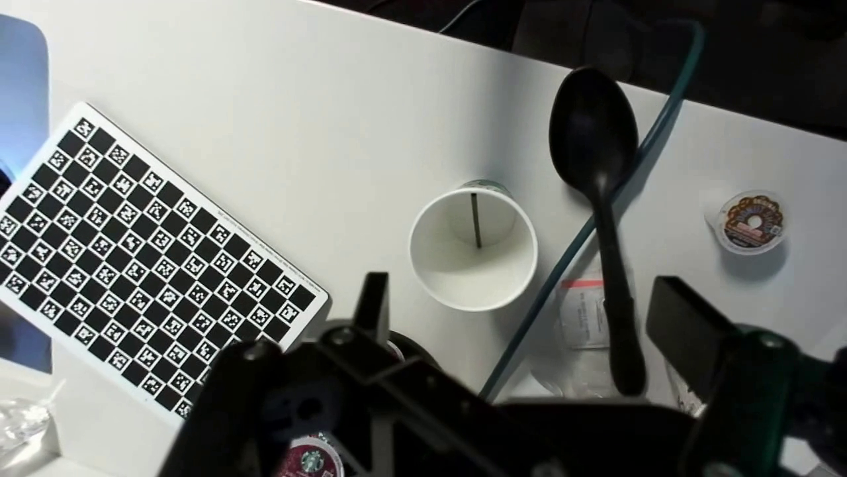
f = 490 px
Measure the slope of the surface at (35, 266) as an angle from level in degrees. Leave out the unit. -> 18
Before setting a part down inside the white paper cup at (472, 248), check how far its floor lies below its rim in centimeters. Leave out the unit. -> 10.3
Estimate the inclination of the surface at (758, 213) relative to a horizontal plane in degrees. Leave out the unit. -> 2
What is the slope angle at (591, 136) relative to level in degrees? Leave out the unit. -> 14
